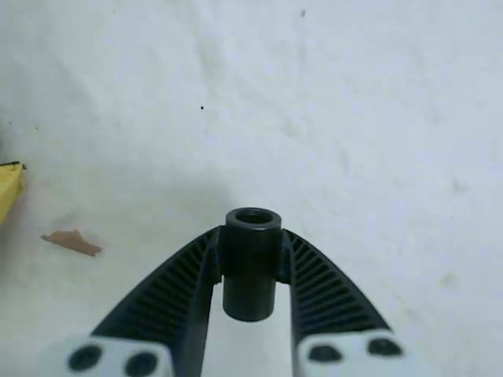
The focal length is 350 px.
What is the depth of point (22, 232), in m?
0.16
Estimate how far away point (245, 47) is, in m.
0.15
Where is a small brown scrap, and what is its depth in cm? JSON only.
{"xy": [71, 243], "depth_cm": 15.8}
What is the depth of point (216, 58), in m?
0.15
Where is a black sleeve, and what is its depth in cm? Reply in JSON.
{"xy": [251, 267], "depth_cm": 12.1}
